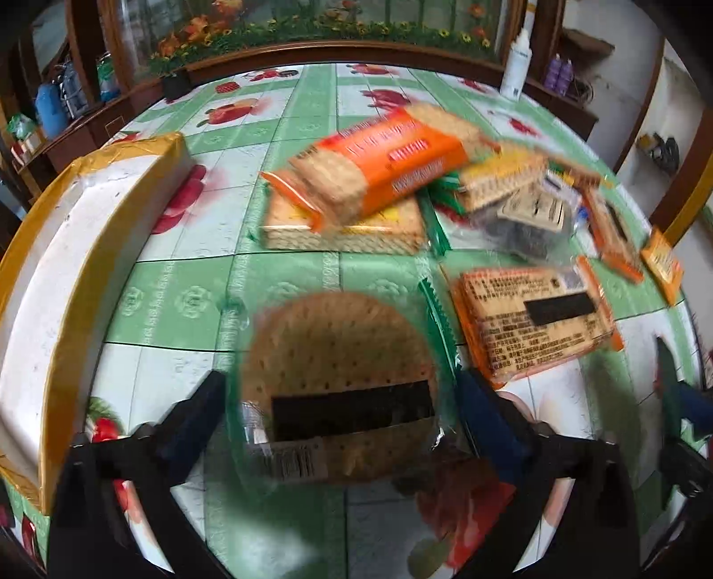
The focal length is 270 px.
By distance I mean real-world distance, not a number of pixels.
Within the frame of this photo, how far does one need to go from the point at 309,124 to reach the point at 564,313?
10.51 inches

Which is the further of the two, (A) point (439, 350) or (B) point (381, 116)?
(B) point (381, 116)

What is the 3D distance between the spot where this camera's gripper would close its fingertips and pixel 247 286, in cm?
6.3

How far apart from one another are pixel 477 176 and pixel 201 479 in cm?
21.6

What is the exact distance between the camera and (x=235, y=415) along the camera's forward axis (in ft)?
0.34

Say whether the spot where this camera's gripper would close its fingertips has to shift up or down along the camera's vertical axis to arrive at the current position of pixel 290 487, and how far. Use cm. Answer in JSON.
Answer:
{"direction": "down", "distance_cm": 4.3}

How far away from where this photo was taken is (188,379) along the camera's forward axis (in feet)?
0.36

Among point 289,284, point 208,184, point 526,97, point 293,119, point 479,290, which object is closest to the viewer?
point 479,290

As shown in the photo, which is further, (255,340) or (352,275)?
(352,275)

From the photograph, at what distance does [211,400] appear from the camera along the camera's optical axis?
0.287 feet

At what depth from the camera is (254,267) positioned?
145mm

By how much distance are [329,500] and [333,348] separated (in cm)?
6.3

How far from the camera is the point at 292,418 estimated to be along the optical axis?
0.281ft

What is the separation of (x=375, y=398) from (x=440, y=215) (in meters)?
0.13

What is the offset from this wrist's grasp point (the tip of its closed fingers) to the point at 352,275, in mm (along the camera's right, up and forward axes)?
(5, 43, 12)

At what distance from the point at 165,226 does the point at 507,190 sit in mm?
234

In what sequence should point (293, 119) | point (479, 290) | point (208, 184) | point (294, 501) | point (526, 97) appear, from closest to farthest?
point (294, 501) → point (479, 290) → point (208, 184) → point (293, 119) → point (526, 97)

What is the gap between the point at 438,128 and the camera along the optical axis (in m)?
0.13

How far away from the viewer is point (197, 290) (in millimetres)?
137

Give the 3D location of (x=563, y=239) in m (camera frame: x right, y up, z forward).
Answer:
(0.124, 0.030, 0.116)

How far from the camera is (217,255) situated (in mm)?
150

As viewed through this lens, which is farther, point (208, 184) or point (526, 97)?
point (526, 97)

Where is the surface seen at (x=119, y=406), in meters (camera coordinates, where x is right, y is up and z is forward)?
(-0.117, -0.060, 0.099)

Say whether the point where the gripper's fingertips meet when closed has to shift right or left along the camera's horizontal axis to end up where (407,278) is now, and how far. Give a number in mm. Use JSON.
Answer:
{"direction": "right", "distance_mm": 34}

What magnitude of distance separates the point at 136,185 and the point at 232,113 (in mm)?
209

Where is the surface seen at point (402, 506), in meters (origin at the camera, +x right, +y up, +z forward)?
(0.024, -0.086, 0.084)

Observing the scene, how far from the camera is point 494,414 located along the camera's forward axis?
0.239ft
